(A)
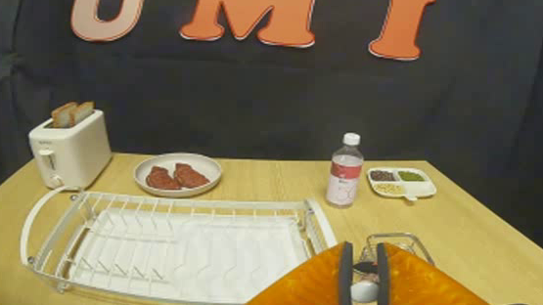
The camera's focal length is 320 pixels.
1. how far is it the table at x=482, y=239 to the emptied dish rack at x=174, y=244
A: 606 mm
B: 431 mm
A
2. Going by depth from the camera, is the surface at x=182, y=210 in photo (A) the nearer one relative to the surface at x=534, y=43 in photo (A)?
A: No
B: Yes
B
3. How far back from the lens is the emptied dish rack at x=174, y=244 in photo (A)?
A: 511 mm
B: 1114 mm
A
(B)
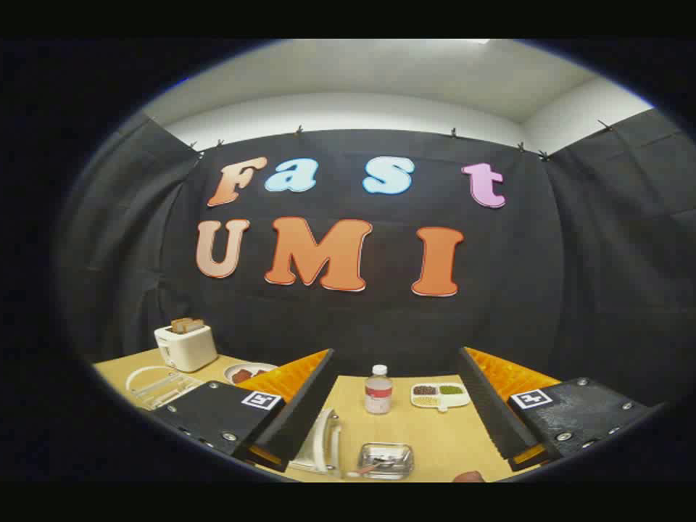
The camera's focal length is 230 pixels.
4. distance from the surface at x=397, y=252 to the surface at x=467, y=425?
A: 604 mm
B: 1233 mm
A
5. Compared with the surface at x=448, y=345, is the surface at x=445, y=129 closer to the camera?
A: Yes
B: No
B
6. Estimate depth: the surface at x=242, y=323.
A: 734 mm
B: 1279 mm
A
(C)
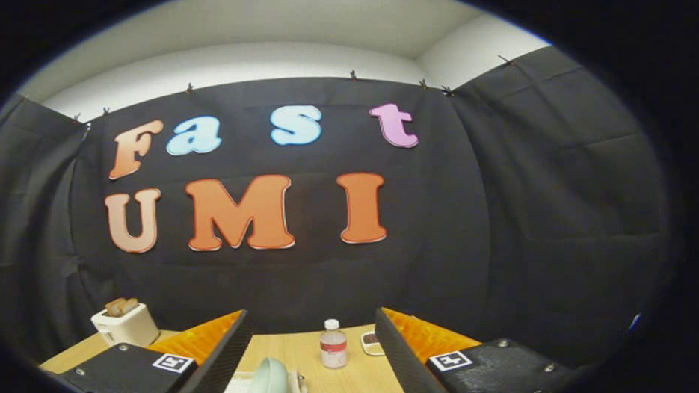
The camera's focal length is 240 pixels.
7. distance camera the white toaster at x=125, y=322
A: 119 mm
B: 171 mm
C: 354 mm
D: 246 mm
C
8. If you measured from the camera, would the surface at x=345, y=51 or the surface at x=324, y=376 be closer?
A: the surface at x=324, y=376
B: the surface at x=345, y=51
A
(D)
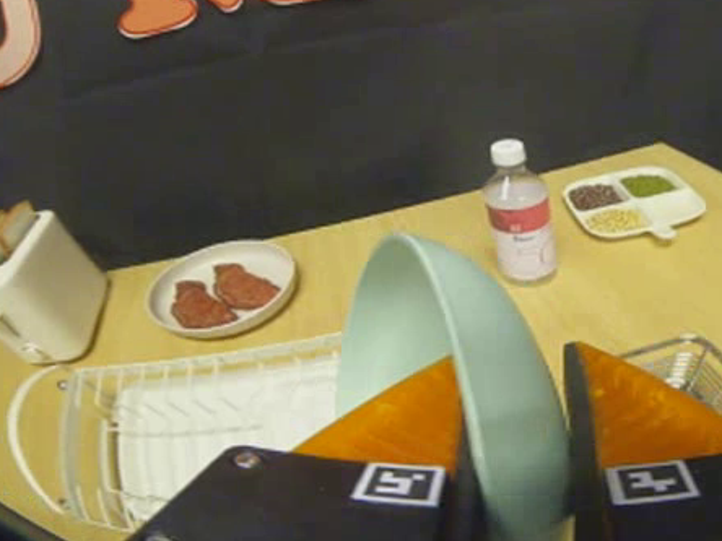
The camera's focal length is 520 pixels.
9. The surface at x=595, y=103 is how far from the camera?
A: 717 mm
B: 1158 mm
A
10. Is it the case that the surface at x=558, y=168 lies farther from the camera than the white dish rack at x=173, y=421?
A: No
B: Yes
B
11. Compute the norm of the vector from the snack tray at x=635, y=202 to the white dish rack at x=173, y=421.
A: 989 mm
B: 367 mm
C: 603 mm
C
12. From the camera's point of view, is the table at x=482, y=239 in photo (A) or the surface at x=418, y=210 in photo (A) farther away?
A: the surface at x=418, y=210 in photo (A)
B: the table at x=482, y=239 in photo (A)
A
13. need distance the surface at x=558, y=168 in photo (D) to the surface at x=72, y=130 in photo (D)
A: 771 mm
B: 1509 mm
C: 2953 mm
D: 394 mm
A
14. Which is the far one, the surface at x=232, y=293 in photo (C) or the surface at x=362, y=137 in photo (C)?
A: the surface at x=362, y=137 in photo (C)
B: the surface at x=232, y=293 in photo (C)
A
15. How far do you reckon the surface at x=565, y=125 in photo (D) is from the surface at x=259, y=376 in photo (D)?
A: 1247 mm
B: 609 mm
B
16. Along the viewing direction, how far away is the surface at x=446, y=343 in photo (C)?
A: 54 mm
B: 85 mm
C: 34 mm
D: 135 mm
B
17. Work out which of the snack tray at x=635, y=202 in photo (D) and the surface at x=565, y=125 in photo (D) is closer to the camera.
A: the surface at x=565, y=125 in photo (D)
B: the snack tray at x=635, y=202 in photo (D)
B
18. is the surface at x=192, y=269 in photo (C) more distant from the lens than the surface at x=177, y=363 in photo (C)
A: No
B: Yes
B
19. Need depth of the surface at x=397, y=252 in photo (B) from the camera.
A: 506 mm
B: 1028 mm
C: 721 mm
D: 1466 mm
C
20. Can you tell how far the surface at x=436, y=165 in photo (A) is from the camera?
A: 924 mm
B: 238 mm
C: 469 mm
A
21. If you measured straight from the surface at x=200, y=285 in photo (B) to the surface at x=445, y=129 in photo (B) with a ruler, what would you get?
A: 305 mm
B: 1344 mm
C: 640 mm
B
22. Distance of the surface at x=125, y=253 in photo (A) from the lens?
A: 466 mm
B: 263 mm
A
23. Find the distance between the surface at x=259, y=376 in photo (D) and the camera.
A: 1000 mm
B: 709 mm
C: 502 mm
C
